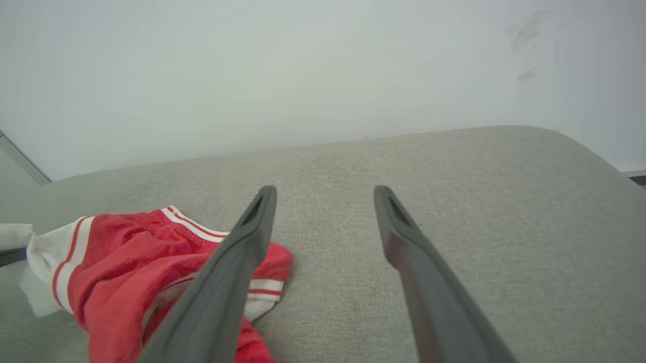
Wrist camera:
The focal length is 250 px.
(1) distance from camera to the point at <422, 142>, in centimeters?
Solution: about 40.0 cm
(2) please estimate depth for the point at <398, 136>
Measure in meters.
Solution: about 0.434 m
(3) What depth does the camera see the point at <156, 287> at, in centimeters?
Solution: about 17.2 cm
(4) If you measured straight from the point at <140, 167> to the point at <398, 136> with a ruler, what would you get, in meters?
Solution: about 0.528 m
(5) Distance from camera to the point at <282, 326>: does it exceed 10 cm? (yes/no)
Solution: yes
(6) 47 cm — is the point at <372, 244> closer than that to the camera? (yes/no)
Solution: yes
